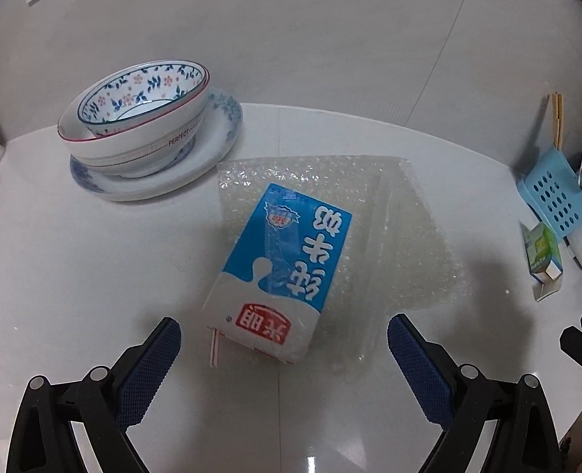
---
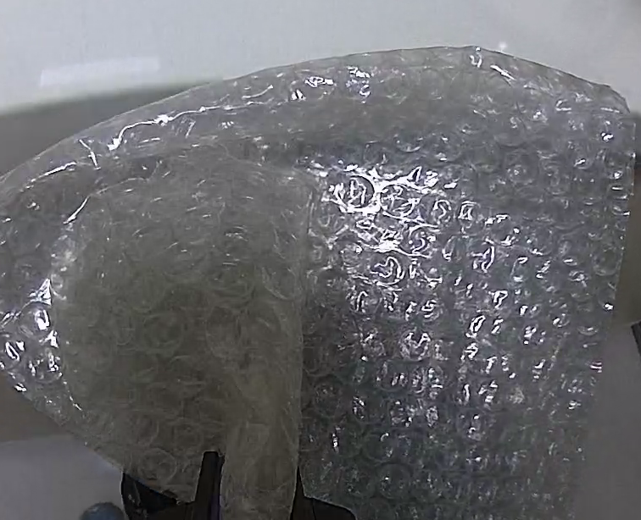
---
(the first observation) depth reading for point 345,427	15 cm
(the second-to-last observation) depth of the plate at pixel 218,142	23 cm
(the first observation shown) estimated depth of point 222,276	15 cm
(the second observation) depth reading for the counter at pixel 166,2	17 cm
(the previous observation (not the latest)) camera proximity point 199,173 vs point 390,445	point 390,445
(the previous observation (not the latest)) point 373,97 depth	31 cm
